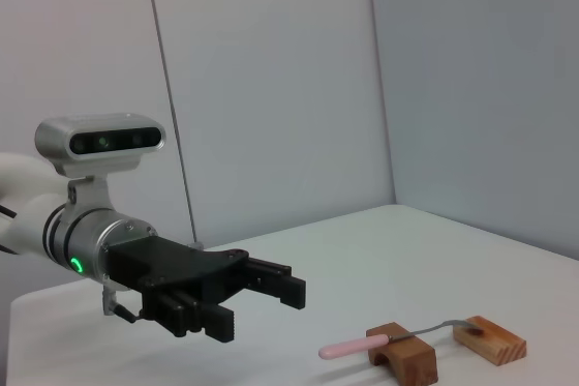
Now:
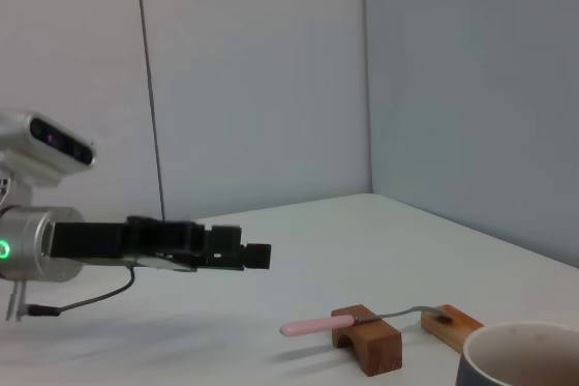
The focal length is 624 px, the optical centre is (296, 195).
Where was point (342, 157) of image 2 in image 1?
[364, 172]
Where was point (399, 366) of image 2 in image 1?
[435, 380]
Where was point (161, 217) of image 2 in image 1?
[195, 245]
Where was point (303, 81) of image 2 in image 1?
[320, 102]
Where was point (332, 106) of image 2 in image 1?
[350, 123]
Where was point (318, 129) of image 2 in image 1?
[339, 147]
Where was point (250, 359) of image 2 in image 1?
[292, 382]
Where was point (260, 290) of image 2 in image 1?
[295, 312]
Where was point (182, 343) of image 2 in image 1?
[227, 370]
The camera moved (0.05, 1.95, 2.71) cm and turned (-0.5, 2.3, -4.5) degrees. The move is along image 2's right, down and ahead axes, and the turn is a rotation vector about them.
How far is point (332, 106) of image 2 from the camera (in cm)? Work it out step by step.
Match in image 1: (350, 123)
Lens distortion: small
With the camera's turn undone = (350, 123) rotated by (0.5, -2.3, 4.5) degrees = (331, 121)
Shift in y = 121 - 106 = 15 px
Pixels from centre = 121 - 195 = -74 px
Depth = (focal length × move down - pixels from centre × move ahead) / shift = (624 × 1.95 - (-74) × 2.71) / 15 = (1216.8 - (-200.54)) / 15 = 1417.34 / 15 = 94.5 cm
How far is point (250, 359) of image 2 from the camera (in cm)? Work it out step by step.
Match in image 1: (292, 382)
Lens distortion: small
With the camera's turn undone = (292, 382) rotated by (0.5, -2.3, 4.5) degrees = (253, 374)
Shift in y = 374 - 359 = 15 px
Pixels from centre = 374 - 195 = 179 px
Depth = (focal length × move down - pixels from centre × move ahead) / shift = (624 × 1.95 - 179 × 2.71) / 15 = (1216.8 - 485.09) / 15 = 731.71 / 15 = 48.8 cm
